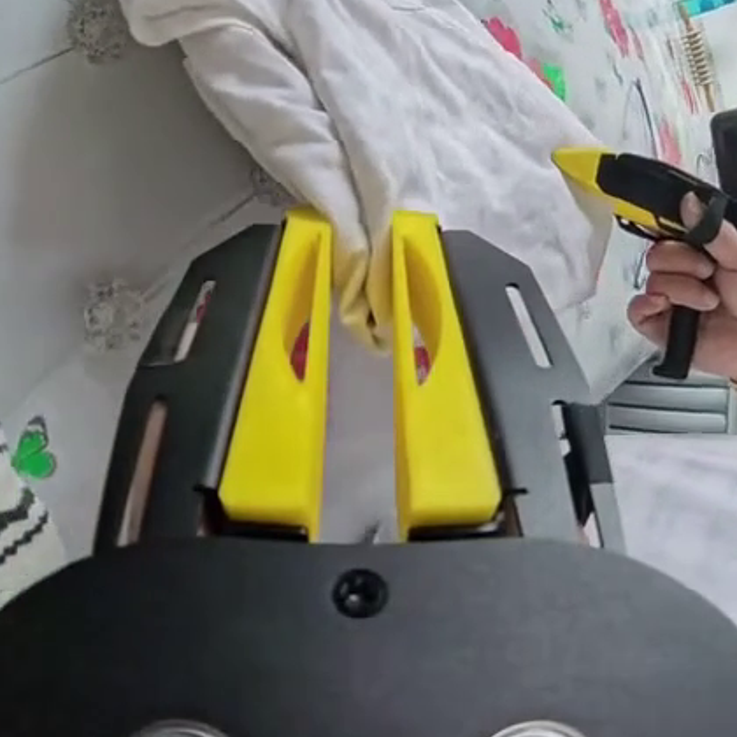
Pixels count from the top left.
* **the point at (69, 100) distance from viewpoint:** 173 millimeters.
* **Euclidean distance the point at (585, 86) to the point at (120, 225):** 612 millimeters.
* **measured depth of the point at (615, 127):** 625 millimeters.
